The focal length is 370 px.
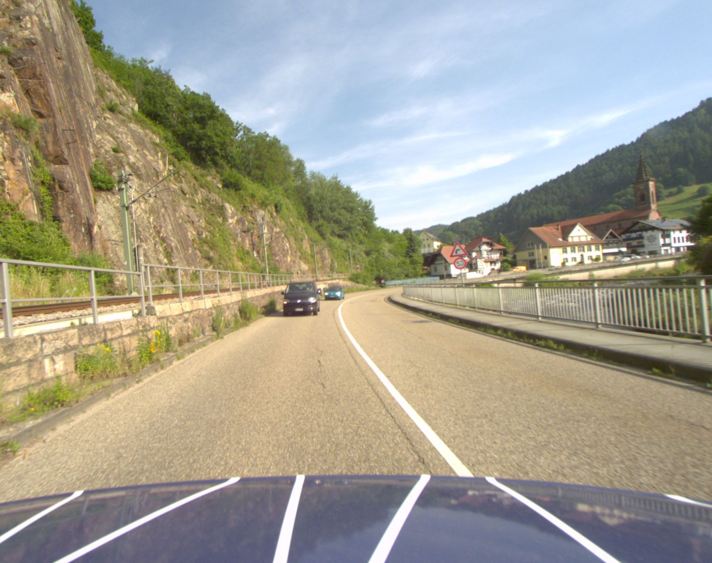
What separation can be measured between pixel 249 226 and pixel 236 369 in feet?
140

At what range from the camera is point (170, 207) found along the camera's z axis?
32.0 metres

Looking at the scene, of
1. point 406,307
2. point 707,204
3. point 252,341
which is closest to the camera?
point 252,341

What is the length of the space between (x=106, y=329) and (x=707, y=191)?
69.7 metres

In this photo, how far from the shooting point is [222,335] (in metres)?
11.4

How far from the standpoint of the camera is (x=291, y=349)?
9.89 m

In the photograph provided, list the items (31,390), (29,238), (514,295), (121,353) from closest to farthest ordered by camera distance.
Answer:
(31,390), (121,353), (514,295), (29,238)

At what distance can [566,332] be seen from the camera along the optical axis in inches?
378

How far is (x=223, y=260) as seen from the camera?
37814 millimetres

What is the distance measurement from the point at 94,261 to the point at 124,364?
15.5 metres

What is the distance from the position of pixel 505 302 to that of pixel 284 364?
937 centimetres

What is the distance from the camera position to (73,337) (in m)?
5.58

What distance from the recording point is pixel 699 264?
152 ft

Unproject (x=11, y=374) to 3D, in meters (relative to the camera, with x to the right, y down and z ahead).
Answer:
(-4.22, 1.14, 3.90)

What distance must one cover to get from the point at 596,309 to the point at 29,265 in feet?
70.7

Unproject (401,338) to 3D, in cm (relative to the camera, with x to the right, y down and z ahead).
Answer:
(117, 162, 1072)

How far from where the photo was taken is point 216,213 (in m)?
44.5

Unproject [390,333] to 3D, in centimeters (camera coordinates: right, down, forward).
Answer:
(97, 162, 1177)

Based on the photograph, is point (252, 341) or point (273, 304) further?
point (273, 304)

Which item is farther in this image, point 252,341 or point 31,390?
point 252,341

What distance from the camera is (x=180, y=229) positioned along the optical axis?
3220 cm

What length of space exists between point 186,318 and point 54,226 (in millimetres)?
14149
